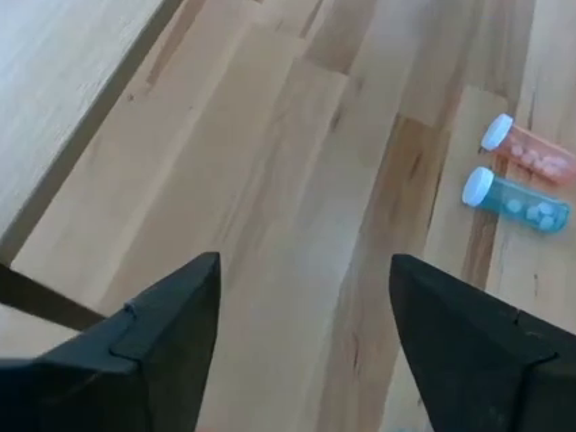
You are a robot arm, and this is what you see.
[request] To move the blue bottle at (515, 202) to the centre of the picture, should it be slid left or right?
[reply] left
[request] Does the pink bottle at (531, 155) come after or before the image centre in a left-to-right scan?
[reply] after
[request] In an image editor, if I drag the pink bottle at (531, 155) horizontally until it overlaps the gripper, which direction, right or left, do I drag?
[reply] left
